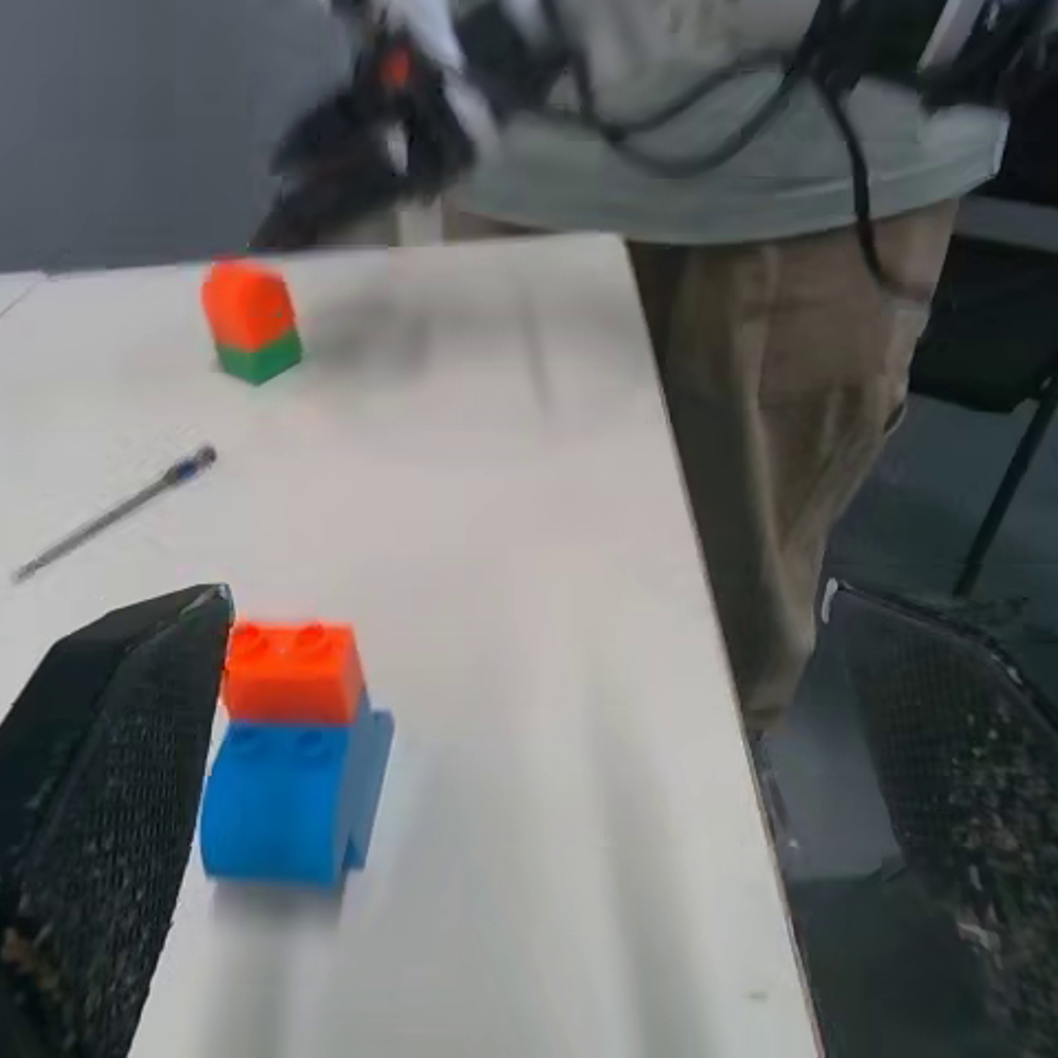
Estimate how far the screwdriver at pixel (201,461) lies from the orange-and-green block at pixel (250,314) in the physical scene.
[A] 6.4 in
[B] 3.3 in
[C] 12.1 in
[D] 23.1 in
[B]

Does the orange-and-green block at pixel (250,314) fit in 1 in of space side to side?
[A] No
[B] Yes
[A]

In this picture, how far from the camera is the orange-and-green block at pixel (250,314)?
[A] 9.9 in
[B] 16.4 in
[B]

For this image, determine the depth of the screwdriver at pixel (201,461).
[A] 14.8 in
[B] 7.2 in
[A]

